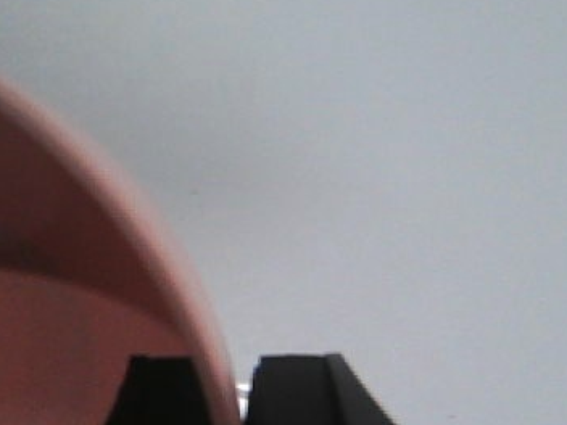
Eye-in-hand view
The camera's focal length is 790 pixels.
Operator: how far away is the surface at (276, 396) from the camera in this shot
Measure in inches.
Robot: ~4.0 inches
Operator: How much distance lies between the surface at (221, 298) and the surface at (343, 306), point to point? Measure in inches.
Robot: ~1.6 inches
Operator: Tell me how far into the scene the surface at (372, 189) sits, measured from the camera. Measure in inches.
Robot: ~10.2 inches
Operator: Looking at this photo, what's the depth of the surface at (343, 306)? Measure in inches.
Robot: ~10.0 inches
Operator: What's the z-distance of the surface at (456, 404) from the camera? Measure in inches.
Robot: ~10.3 inches
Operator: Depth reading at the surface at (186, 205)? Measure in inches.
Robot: ~9.7 inches
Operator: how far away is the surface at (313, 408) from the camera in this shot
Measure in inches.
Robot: ~4.0 inches
